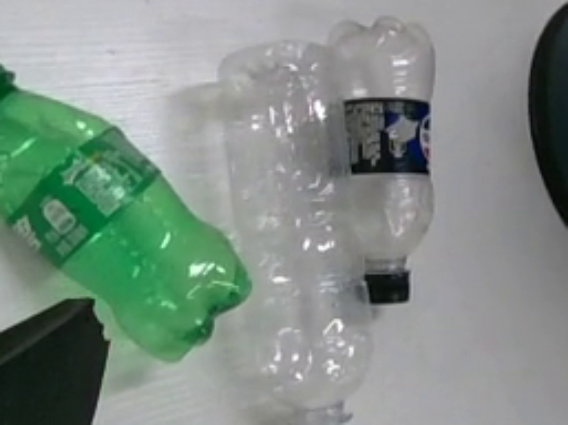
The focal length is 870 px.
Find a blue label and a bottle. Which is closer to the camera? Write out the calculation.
Blue label: at (392, 131), depth ≈ 46.3 cm
Bottle: at (67, 178), depth ≈ 35.5 cm
Compare the depths: 35.5 < 46.3
Closer: bottle
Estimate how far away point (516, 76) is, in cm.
61.3
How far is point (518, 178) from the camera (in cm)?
59.7
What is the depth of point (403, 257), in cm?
48.4
